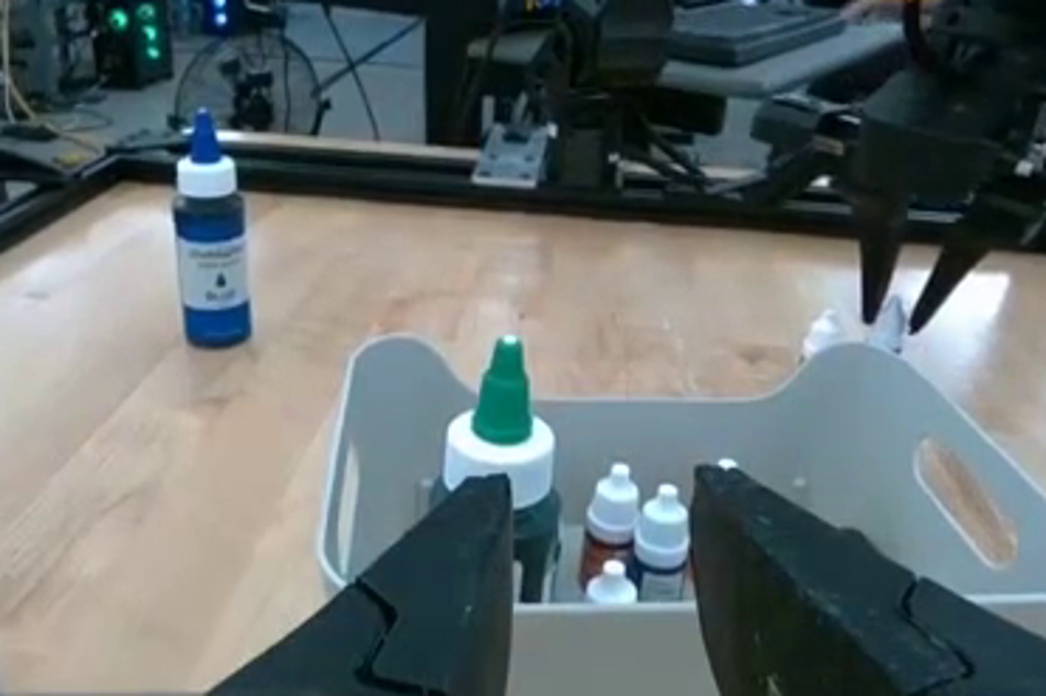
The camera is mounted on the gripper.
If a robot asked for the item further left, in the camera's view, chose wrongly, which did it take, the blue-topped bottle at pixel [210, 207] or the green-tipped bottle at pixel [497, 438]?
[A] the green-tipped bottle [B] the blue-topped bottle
A
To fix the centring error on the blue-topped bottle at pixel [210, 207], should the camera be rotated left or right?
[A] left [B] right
A
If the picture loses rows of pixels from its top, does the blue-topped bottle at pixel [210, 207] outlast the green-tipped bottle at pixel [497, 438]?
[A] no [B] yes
A
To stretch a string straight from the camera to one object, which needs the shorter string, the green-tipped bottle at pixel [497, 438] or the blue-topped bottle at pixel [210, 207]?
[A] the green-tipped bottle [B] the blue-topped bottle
A
